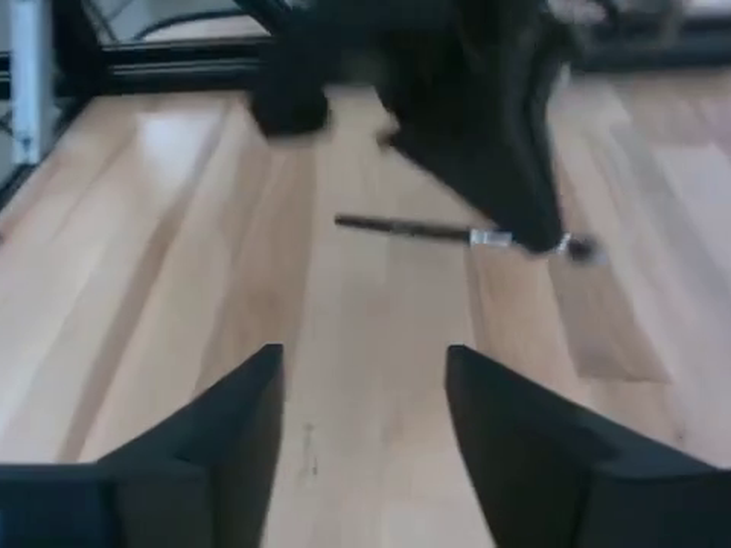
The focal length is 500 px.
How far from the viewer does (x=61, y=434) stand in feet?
0.70

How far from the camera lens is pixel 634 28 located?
1.433ft

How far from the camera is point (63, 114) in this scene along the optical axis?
40.6cm

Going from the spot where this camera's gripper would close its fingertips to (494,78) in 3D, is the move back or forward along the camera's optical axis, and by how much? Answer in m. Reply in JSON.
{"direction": "forward", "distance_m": 0.061}

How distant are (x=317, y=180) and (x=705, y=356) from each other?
9.24 inches

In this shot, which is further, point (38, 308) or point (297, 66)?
point (38, 308)

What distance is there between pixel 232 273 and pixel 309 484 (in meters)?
0.13

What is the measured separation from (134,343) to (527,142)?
207 millimetres

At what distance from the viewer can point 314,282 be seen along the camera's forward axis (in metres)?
0.27

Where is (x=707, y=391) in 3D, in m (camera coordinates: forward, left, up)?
(0.226, -0.147, -0.051)

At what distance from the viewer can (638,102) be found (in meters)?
0.39

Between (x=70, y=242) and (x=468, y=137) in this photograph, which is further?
(x=70, y=242)

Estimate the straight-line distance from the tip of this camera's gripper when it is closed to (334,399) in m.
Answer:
0.12

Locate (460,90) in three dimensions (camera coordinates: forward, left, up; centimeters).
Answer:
(17.7, -3.3, 6.5)

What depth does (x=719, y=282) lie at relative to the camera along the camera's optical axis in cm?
26.8

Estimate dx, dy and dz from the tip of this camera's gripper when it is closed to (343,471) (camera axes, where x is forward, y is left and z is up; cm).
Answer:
(9.3, 0.9, -6.2)

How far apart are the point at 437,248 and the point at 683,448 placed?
0.14 meters

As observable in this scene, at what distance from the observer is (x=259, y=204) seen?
32.1cm

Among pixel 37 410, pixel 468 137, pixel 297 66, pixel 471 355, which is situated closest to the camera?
pixel 471 355

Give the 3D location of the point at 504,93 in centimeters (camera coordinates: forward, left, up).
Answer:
(17.3, -4.7, 6.2)

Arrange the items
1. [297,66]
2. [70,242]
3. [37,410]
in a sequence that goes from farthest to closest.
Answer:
[70,242], [37,410], [297,66]

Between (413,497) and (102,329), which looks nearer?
(413,497)

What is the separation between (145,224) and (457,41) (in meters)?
0.23

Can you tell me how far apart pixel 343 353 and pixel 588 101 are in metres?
0.29

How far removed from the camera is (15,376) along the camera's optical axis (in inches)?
9.18

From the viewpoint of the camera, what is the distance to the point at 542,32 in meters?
0.19

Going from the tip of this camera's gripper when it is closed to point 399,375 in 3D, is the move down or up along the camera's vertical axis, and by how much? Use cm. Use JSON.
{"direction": "down", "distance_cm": 2.9}
